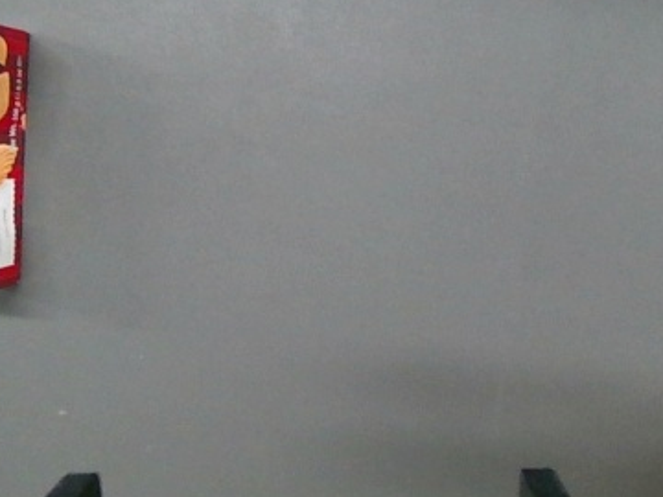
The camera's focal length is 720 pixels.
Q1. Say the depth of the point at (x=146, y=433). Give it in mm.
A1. 637 millimeters

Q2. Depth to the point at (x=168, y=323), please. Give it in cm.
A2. 62.2 centimeters

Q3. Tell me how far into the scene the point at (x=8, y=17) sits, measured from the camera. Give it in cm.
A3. 59.7 centimeters

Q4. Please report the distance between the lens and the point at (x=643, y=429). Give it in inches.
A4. 23.7 inches

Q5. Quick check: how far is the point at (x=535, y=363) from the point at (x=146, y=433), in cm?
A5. 34.5 centimeters

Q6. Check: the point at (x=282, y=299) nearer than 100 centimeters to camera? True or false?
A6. true

